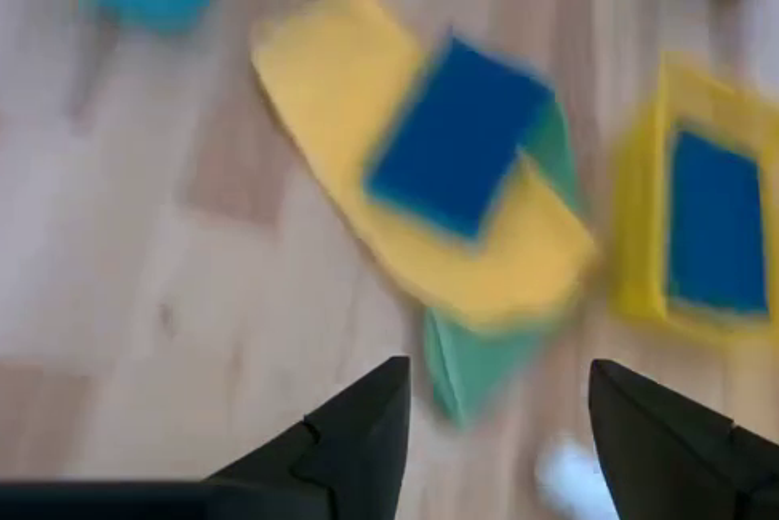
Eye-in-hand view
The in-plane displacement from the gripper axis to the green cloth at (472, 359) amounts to 2 millimeters left and 58 millimeters down.
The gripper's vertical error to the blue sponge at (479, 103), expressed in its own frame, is 51 millimeters up.
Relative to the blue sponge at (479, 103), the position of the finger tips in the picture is lower.
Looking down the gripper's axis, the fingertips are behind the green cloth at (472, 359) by 119 millimeters.
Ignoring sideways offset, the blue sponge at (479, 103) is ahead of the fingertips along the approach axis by 191 millimeters.
